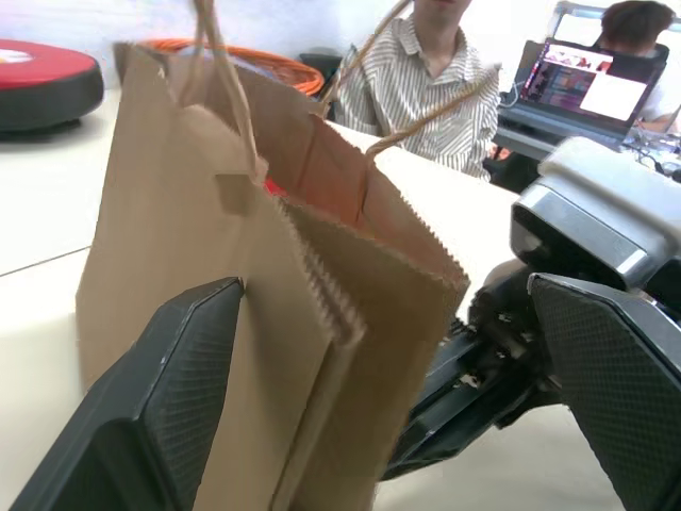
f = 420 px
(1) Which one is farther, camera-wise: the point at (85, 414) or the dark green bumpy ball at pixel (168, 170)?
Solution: Dark green bumpy ball not found
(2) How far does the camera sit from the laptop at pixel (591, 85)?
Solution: ~103.9 centimeters
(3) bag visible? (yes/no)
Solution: Yes
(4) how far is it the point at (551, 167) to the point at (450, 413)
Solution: ~8.9 centimeters
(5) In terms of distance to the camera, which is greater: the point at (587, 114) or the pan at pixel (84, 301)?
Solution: Not found
